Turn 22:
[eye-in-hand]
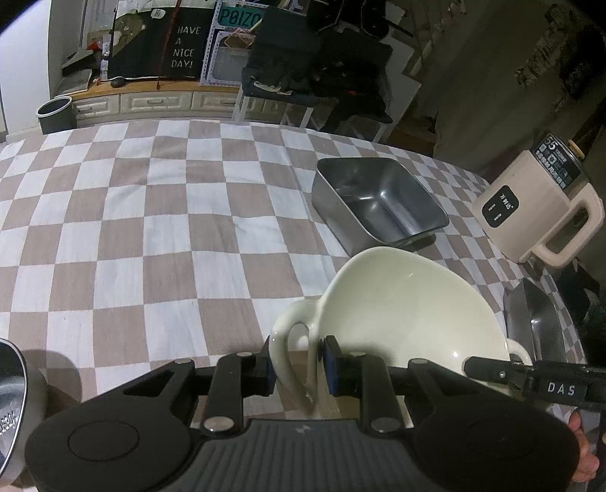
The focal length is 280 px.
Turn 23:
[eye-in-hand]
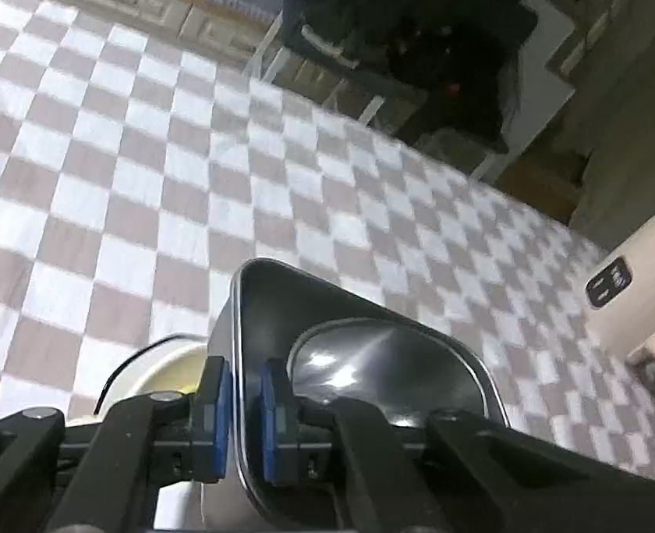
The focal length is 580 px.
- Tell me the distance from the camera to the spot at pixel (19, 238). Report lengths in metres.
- 0.318 metres
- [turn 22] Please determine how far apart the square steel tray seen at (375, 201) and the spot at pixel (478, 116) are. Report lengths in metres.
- 2.539 metres
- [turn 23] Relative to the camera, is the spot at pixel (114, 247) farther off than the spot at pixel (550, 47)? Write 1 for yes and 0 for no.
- 0
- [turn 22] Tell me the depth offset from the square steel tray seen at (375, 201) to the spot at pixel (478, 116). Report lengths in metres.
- 1.550 metres
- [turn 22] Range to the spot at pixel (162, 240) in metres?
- 0.198 metres
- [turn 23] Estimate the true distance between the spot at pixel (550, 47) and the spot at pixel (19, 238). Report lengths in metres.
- 2.395 metres
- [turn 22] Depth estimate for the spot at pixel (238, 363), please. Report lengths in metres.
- 0.095 metres
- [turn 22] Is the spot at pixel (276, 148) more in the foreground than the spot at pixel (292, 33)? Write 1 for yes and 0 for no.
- 1
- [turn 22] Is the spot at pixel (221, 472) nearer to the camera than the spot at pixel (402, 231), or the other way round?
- the spot at pixel (221, 472)
